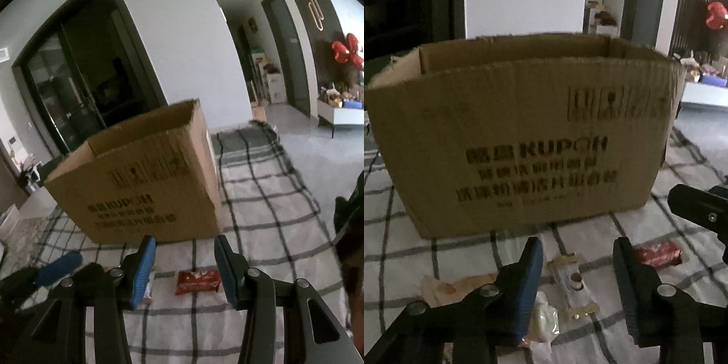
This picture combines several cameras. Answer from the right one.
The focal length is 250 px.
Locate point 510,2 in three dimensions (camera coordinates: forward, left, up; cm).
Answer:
(97.1, 19.7, 85.2)

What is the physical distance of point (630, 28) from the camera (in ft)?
8.916

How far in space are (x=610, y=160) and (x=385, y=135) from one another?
0.169 meters

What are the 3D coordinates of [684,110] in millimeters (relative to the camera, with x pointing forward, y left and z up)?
(2028, -1286, 679)

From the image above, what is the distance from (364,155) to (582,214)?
0.363 m

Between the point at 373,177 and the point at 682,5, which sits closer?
the point at 373,177

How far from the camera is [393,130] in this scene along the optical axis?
14.1 centimetres

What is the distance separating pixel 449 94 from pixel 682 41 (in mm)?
2527

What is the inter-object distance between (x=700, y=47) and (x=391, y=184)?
2705mm

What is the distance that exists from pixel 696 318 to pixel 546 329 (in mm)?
118

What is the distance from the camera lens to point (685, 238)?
0.217 meters

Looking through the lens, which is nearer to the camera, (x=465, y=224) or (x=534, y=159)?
(x=534, y=159)

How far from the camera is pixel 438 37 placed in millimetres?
1133

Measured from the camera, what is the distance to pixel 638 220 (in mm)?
239

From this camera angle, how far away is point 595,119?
166 mm

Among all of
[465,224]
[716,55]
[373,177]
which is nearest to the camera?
[465,224]

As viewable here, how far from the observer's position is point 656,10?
2050 mm

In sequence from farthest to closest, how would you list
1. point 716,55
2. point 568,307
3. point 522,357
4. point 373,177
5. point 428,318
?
point 716,55 > point 373,177 > point 568,307 > point 522,357 > point 428,318

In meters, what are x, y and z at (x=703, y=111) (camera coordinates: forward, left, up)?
(2.095, -1.568, 0.727)

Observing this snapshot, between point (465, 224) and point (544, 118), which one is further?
point (465, 224)

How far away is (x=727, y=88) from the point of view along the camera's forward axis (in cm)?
179.1

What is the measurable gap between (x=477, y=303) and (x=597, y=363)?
12.1 centimetres

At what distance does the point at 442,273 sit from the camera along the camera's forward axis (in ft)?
0.647
